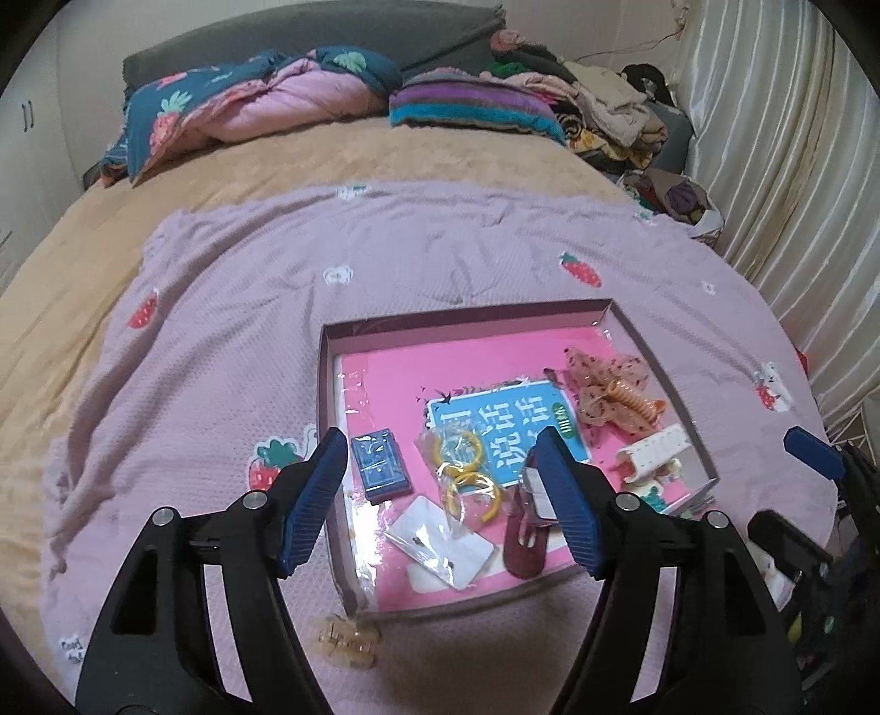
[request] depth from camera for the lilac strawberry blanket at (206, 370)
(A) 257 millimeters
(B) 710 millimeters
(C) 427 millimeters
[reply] A
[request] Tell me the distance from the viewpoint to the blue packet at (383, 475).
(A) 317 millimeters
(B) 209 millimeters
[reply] B
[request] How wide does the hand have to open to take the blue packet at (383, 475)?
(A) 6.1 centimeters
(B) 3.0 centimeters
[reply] B
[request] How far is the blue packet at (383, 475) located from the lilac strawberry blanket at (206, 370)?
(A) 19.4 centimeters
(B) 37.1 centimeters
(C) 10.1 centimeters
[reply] A
